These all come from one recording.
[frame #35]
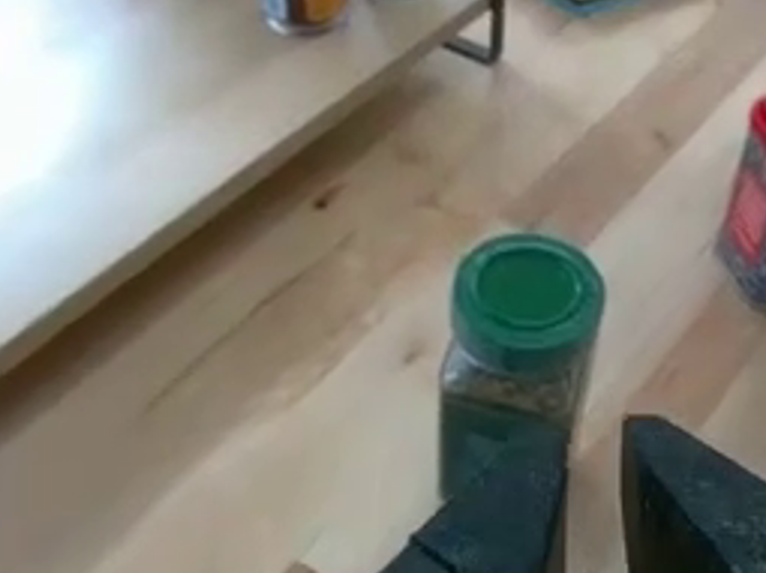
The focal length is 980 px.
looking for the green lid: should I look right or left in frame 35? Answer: right
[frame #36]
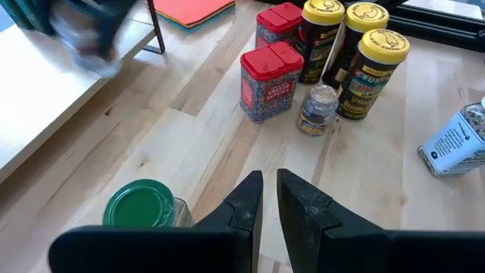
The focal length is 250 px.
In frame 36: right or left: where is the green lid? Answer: left
